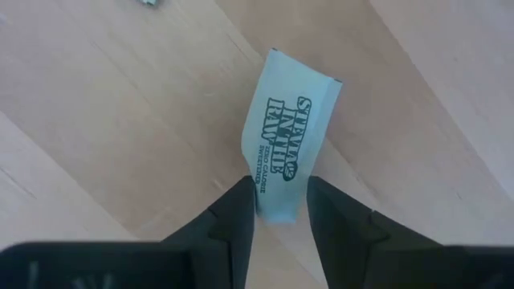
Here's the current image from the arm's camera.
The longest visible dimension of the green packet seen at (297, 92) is 6 centimeters.
